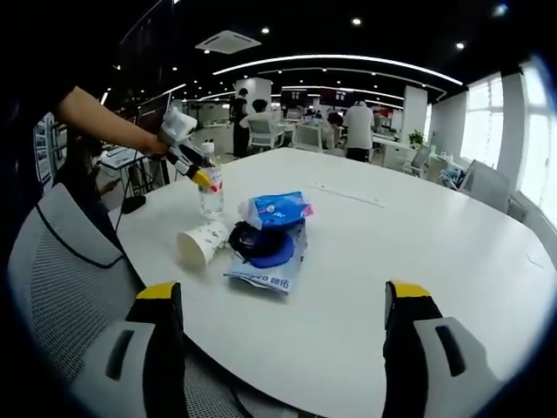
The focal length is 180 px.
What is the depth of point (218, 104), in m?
4.95
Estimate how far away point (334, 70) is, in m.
4.50
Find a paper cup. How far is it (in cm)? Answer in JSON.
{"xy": [197, 244], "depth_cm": 26.7}
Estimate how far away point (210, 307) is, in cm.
22.4
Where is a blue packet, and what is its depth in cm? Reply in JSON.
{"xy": [271, 211], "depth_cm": 35.6}
